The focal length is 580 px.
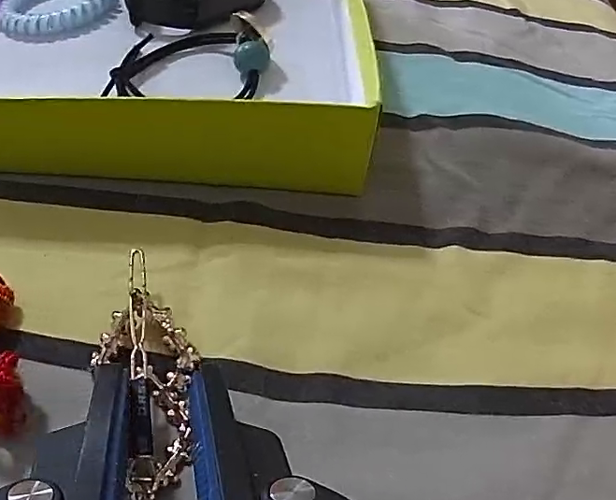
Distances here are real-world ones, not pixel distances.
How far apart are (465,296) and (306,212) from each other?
5.3 centimetres

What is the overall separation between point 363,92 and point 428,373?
8.3cm

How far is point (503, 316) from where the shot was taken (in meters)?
0.158

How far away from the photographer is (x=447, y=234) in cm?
17.3

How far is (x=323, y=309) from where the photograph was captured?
0.152 meters

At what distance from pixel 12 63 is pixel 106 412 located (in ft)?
0.559

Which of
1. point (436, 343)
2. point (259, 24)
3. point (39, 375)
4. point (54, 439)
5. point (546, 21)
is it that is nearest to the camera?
point (54, 439)

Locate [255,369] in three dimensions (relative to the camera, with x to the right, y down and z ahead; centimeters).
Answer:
(-1.2, 2.9, 13.9)

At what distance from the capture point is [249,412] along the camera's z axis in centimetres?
13.1

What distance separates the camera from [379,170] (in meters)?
0.186

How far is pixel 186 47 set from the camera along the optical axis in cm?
21.1

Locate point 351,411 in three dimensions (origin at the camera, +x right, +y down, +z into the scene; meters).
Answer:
(0.012, 0.038, 0.135)

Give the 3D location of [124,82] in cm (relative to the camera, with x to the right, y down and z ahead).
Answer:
(-6.3, -5.9, 18.9)

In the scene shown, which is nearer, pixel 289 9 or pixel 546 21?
pixel 289 9

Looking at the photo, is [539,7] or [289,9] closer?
[289,9]

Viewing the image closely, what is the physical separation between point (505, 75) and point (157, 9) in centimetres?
14.8

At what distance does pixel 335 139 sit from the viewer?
15.8 centimetres

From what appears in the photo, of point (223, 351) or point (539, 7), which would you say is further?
point (539, 7)

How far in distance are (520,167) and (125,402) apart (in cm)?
15.5

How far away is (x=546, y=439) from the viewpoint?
136 mm

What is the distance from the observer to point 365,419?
0.441ft

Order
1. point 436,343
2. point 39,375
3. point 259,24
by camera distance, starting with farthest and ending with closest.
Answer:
1. point 259,24
2. point 436,343
3. point 39,375
